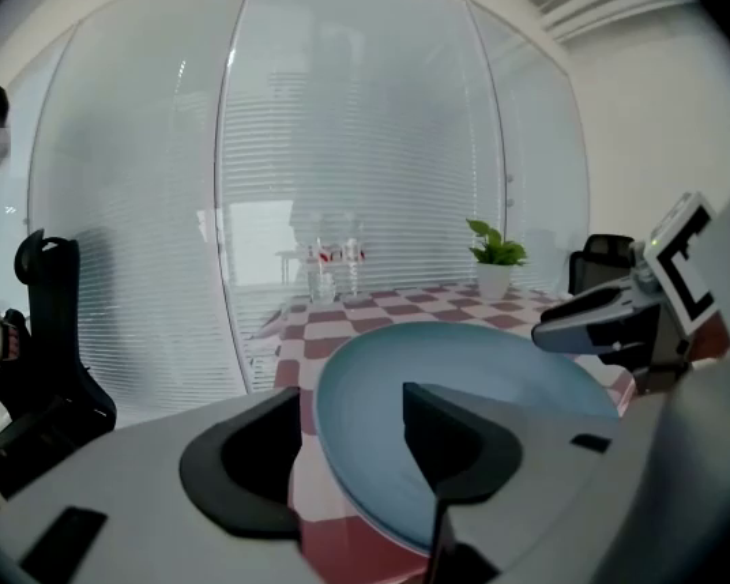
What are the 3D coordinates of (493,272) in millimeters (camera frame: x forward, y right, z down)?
(511, 350, -52)

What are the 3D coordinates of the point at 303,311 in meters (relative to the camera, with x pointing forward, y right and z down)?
(0.483, -0.150, 0.046)

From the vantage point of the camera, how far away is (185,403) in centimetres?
58.4

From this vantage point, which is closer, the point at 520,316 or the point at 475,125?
the point at 520,316

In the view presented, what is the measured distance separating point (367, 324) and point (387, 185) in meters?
0.470

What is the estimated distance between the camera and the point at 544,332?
158 millimetres

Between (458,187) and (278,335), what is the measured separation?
0.793m

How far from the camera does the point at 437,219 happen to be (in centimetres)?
70.0

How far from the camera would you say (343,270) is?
1.654 feet

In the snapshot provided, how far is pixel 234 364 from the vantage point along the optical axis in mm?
591

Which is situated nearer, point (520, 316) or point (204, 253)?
point (520, 316)

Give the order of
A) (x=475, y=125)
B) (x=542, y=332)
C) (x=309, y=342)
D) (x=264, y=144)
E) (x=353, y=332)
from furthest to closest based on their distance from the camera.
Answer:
1. (x=475, y=125)
2. (x=264, y=144)
3. (x=353, y=332)
4. (x=309, y=342)
5. (x=542, y=332)

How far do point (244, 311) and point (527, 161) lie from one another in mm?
1368

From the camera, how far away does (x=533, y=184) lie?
0.792 m

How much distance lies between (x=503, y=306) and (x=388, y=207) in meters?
0.448

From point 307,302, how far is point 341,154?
458 mm

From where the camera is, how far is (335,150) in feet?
1.794

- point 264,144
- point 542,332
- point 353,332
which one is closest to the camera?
point 542,332

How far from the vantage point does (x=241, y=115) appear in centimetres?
43.2

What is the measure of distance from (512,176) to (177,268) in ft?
4.326

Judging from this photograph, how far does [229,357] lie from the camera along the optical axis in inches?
23.12

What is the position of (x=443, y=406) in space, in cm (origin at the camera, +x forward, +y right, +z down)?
(6.9, 3.0, 4.3)
